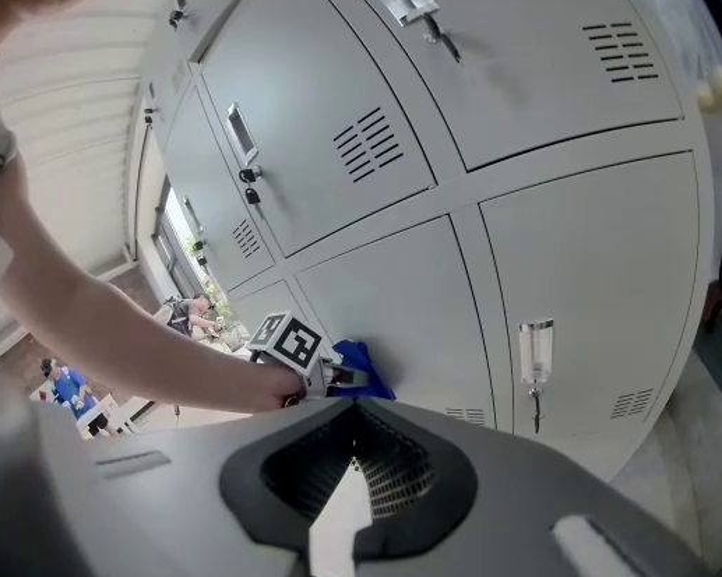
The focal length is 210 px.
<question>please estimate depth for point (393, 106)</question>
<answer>0.175 m</answer>
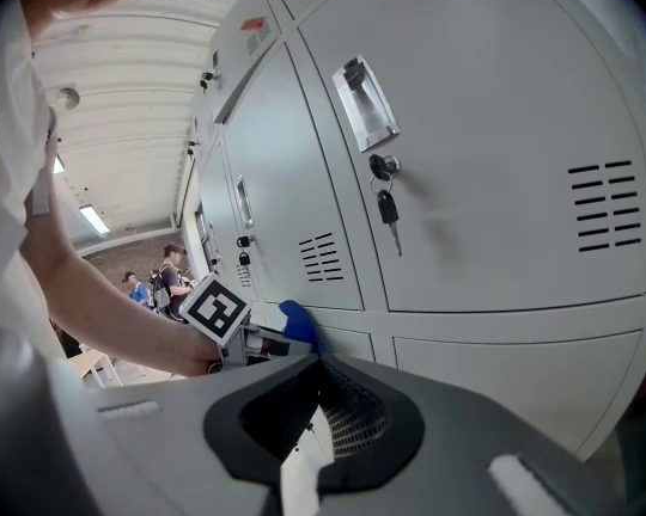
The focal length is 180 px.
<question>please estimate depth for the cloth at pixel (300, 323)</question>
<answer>0.265 m</answer>
